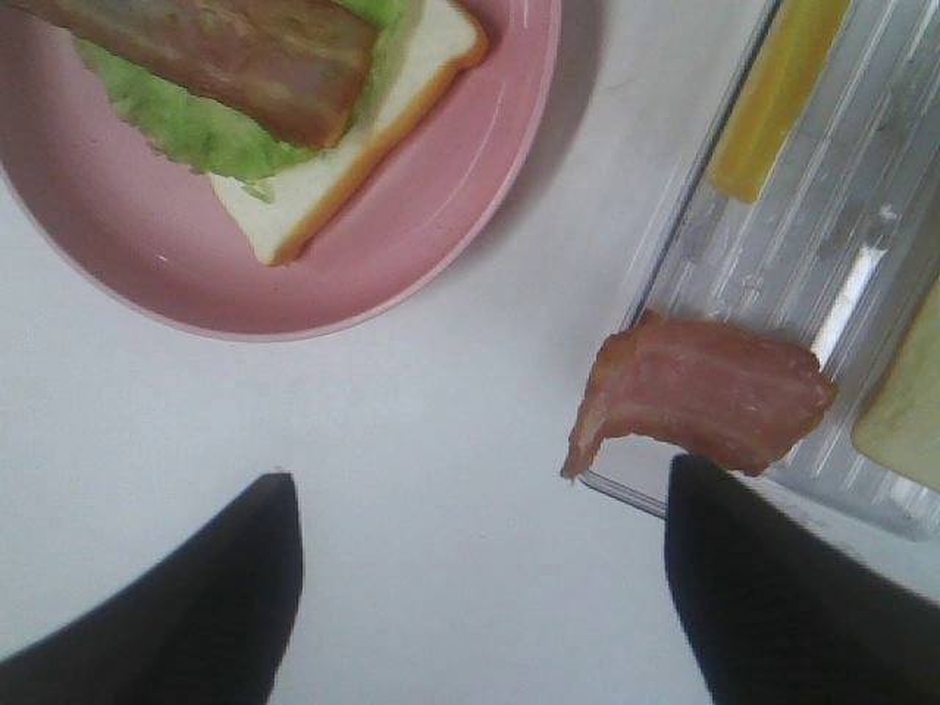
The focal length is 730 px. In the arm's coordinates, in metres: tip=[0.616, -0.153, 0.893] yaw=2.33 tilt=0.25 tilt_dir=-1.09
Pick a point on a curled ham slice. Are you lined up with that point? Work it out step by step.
Curled ham slice: at (710, 388)
Spot straight below the gripper: (560, 294)
Error right in the picture ≈ 0.052 m
Error up in the picture ≈ -0.028 m
Picture right, in the arm's axes = (cos(yaw), sin(yaw)) = (cos(2.33), sin(2.33)) = (-0.688, 0.725)
Picture up, in the arm's axes = (-sin(yaw), cos(yaw)) = (-0.725, -0.688)
Move = error right · picture right + error up · picture up = 0.052 · (-0.688, 0.725) + (-0.028) · (-0.725, -0.688) = (-0.015, 0.057) m
Goal = tip + move = (0.616, -0.153) + (-0.015, 0.057) = (0.601, -0.096) m
Distance to move = √((-0.015)² + 0.057²) = 0.059 m
Lined up (within 0.02 m)? 0.059 ≥ 0.02, so no
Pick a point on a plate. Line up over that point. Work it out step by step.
Plate: at (138, 223)
Spot straight below the gripper: (560, 294)
Error right in the picture ≈ -0.155 m
Error up in the picture ≈ 0.019 m
Picture right, in the arm's axes = (cos(yaw), sin(yaw)) = (cos(2.33), sin(2.33)) = (-0.688, 0.725)
Picture up, in the arm's axes = (-sin(yaw), cos(yaw)) = (-0.725, -0.688)
Move = error right · picture right + error up · picture up = -0.155 · (-0.688, 0.725) + 0.019 · (-0.725, -0.688) = (0.093, -0.125) m
Goal = tip + move = (0.616, -0.153) + (0.093, -0.125) = (0.709, -0.278) m
Distance to move = √(0.093² + (-0.125)²) = 0.156 m
Already lined up (within 0.02 m)? 0.156 ≥ 0.02, so no
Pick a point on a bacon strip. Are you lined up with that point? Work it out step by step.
Bacon strip: at (288, 62)
Spot straight below the gripper: (560, 294)
Error right in the picture ≈ -0.086 m
Error up in the picture ≈ 0.075 m
Picture right, in the arm's axes = (cos(yaw), sin(yaw)) = (cos(2.33), sin(2.33)) = (-0.688, 0.725)
Picture up, in the arm's axes = (-sin(yaw), cos(yaw)) = (-0.725, -0.688)
Move = error right · picture right + error up · picture up = -0.086 · (-0.688, 0.725) + 0.075 · (-0.725, -0.688) = (0.005, -0.114) m
Goal = tip + move = (0.616, -0.153) + (0.005, -0.114) = (0.621, -0.267) m
Distance to move = √(0.005² + (-0.114)²) = 0.114 m
Lined up (within 0.02 m)? 0.114 ≥ 0.02, so no
